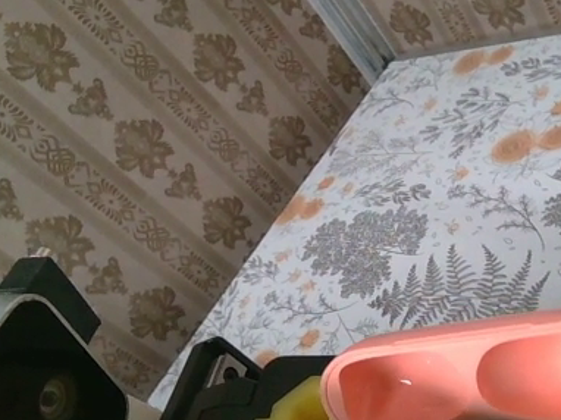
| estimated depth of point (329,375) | 0.109 m. |
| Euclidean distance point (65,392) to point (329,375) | 0.051 m. |
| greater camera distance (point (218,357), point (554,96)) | Point (554,96). |
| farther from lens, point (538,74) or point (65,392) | Point (538,74). |
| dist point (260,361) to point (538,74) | 0.388 m. |
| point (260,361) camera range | 0.538 m. |
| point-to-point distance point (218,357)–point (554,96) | 0.456 m. |
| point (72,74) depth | 0.643 m. |
